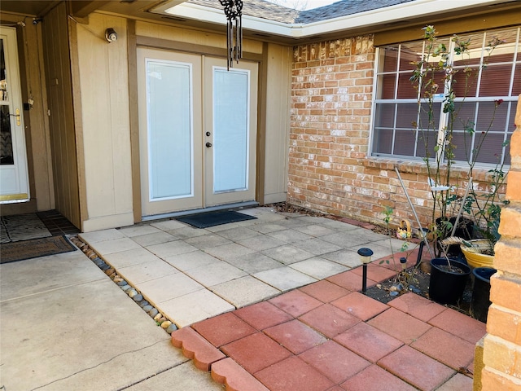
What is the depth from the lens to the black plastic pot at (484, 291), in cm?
254.3
